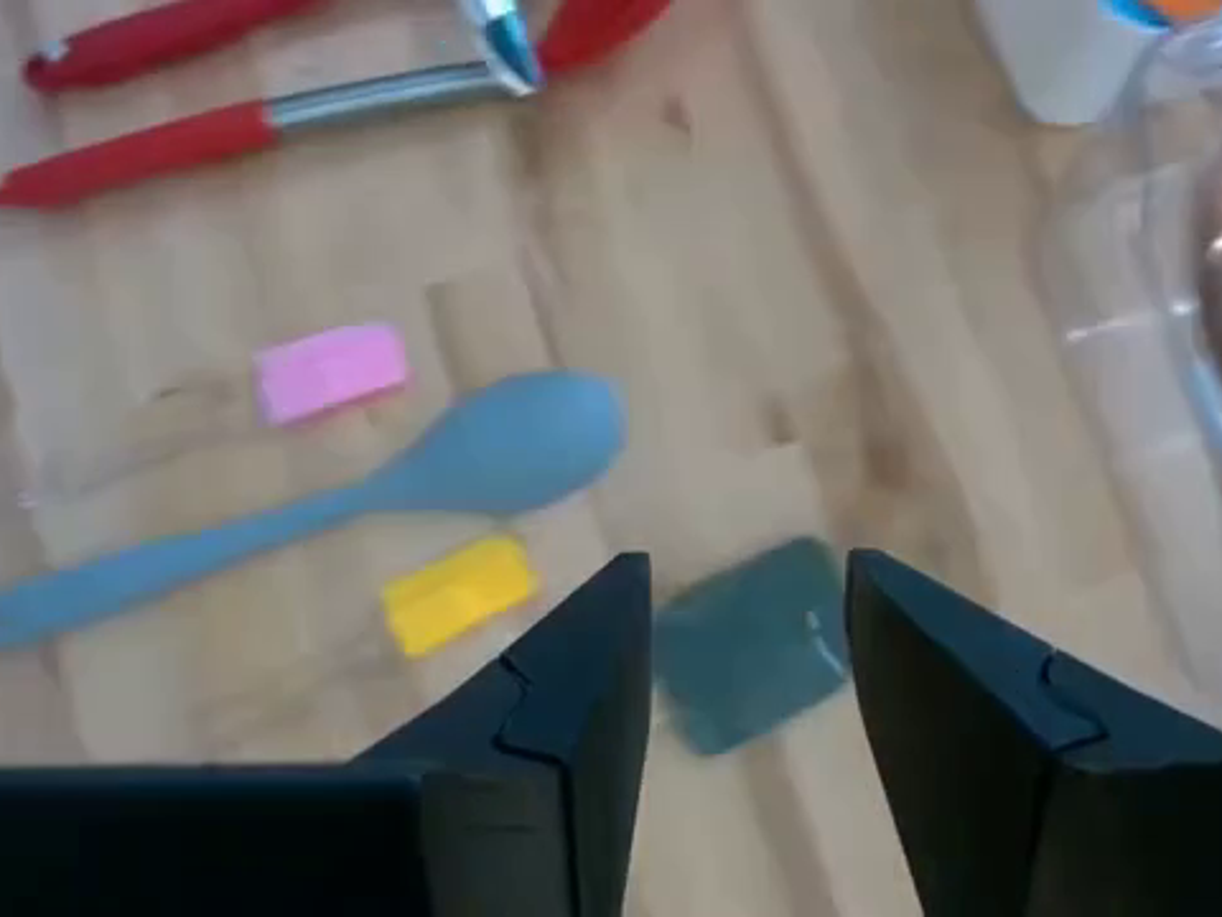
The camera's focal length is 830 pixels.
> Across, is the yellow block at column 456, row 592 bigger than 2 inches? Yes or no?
no
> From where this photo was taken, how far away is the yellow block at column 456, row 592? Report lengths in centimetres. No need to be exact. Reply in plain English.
The yellow block at column 456, row 592 appears at a camera distance of 33 centimetres.
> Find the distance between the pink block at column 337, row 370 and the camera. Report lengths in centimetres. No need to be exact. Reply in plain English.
The camera is separated from the pink block at column 337, row 370 by 34 centimetres.
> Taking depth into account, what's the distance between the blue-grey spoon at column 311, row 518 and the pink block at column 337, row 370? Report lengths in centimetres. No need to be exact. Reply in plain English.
Between the blue-grey spoon at column 311, row 518 and the pink block at column 337, row 370, the distance is 6 centimetres.
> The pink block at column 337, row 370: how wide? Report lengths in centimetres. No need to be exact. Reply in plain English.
To grasp the pink block at column 337, row 370, the gripper must open about 3 centimetres.
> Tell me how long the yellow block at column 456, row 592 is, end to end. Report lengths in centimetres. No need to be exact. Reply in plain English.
A ruler laid along the yellow block at column 456, row 592 would read about 6 centimetres.
